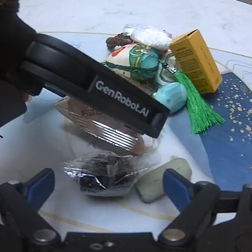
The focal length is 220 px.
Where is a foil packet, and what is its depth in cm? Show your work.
Position in the image: (106, 132)
Edges: (57, 102), (145, 149)
Span in pixels = sqrt((145 - 57)**2 + (149 - 102)**2) = 100 px
Actual span ~ 9.8 cm
Distance = focal length * actual span / span in pixels = 220 * 9.8 / 100 = 21.6 cm
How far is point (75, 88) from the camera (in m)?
0.104
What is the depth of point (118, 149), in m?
0.219
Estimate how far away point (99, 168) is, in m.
0.165
